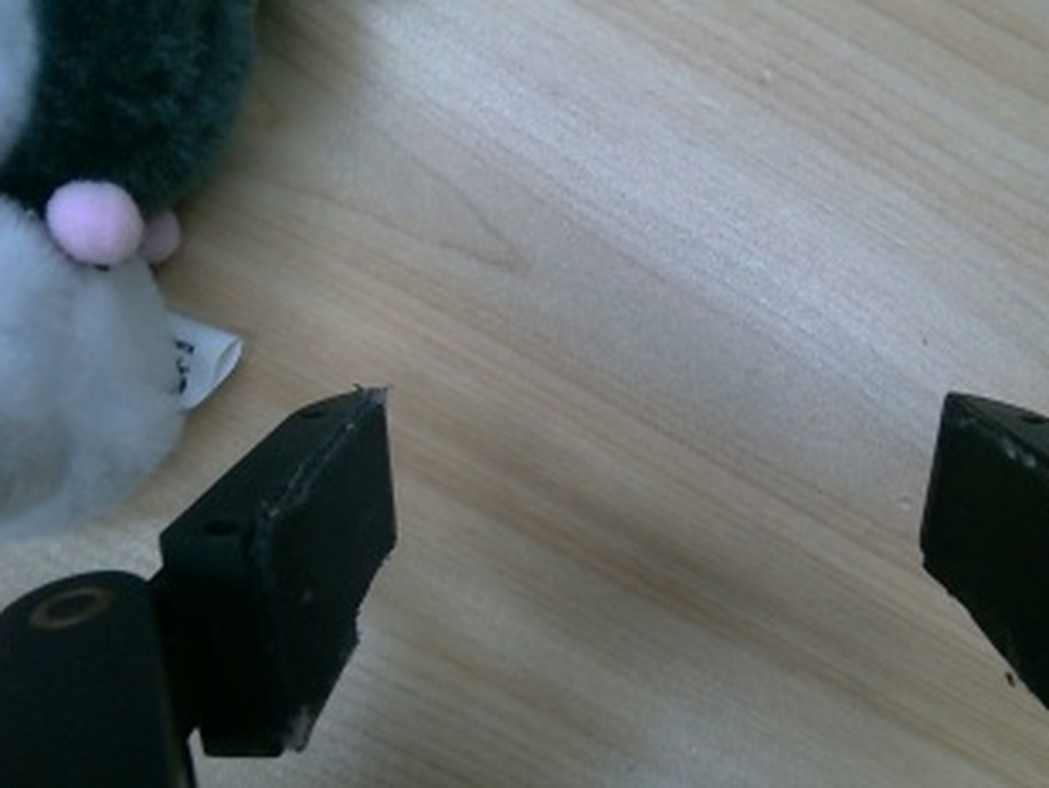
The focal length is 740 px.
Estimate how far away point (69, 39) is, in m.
0.087
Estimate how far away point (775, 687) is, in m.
0.136
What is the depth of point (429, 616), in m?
0.127
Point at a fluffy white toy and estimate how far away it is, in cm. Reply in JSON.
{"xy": [28, 416], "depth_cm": 8.5}
